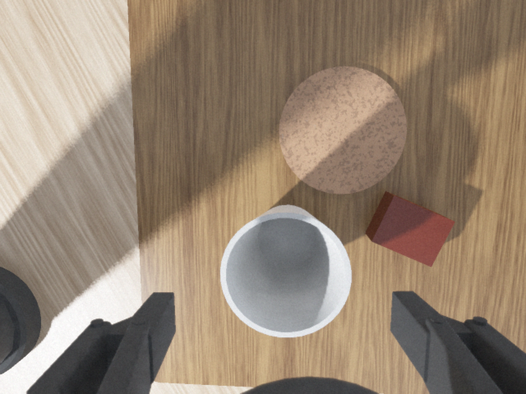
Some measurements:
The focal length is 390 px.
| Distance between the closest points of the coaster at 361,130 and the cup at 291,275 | 0.017 meters |
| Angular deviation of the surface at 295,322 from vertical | 8° |
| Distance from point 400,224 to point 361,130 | 0.069 meters |
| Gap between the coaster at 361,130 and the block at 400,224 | 0.009 meters |
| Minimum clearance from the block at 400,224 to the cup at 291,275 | 0.030 meters |
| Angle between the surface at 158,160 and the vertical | 90° |
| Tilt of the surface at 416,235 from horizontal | 0° |
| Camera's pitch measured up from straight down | 10° |
